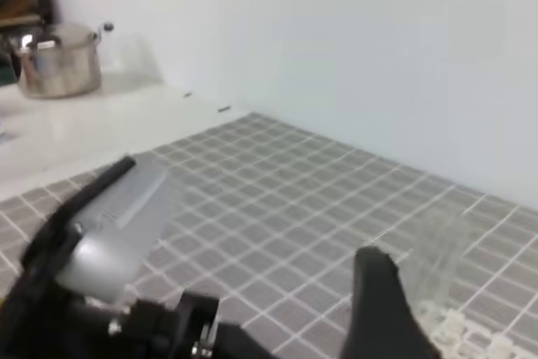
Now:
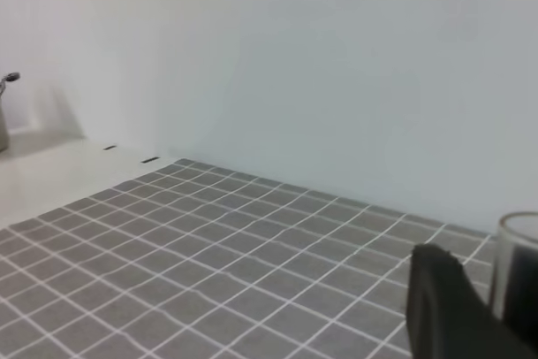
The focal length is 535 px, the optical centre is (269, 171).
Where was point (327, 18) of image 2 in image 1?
[387, 22]
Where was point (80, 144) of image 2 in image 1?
[161, 89]
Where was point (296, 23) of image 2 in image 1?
[362, 21]
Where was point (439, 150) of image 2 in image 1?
[459, 131]
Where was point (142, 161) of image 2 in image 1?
[218, 109]
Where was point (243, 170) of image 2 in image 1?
[303, 126]
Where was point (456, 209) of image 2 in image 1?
[466, 173]
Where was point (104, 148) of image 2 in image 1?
[184, 96]
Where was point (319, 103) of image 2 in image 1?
[372, 84]
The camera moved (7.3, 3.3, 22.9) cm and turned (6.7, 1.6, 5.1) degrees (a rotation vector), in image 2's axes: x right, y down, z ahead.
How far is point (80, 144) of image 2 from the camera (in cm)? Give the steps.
Match in image 1: (161, 89)
Lens distortion: small
Corrected for the turn = (161, 89) rotated by (-6.7, -1.6, -5.1) degrees = (142, 162)
Shift in x = 142 - 80 = 62 px
Pixels from centre = 142 - 269 = -127 px
Depth = (focal length * move right - pixels from centre * move ahead) / shift = (535 * 7.3 - (-127) * 22.9) / 62 = (3905.5 - (-2908.3)) / 62 = 6813.8 / 62 = 109.9 cm
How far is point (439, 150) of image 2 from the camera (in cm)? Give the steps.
Match in image 1: (459, 131)
Lens distortion: small
Corrected for the turn = (459, 131) rotated by (-6.7, -1.6, -5.1) degrees = (440, 178)
Shift in y = 178 - 150 = 28 px
Pixels from centre = 178 - 171 = 7 px
Depth = (focal length * move down - pixels from centre * move ahead) / shift = (535 * 3.3 - 7 * 22.9) / 28 = (1765.5 - 160.3) / 28 = 1605.2 / 28 = 57.3 cm
